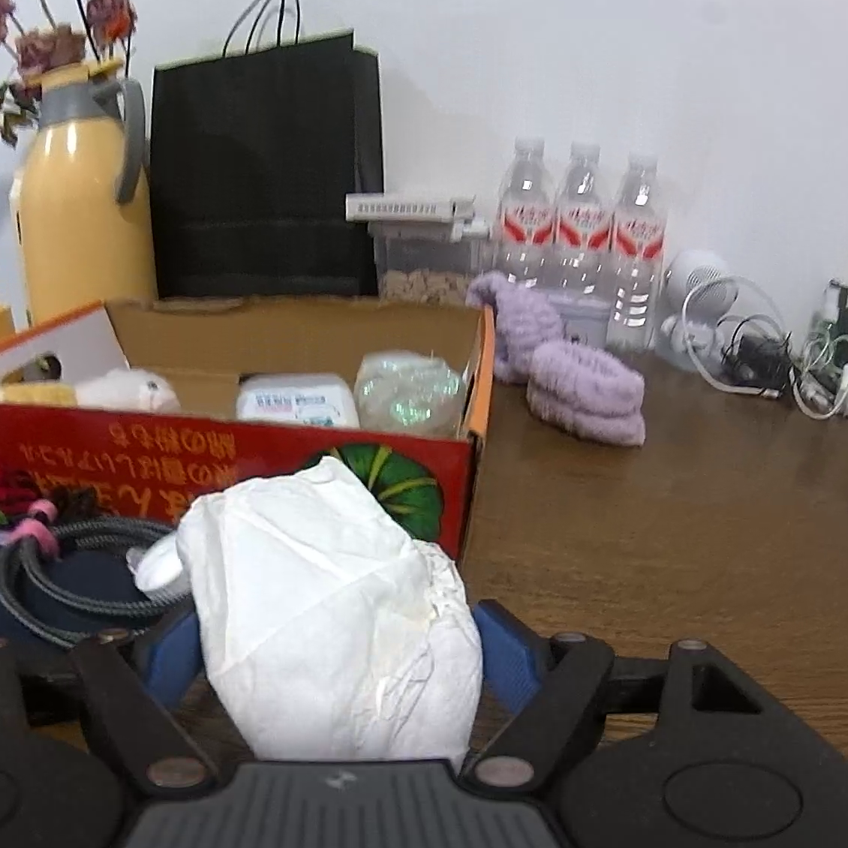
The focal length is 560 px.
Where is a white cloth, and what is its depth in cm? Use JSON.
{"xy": [340, 641], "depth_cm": 11.0}
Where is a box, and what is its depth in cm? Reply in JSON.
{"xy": [144, 464], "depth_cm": 22.7}
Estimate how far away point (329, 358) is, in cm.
42.7
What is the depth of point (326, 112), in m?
0.468
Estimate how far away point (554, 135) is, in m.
0.508
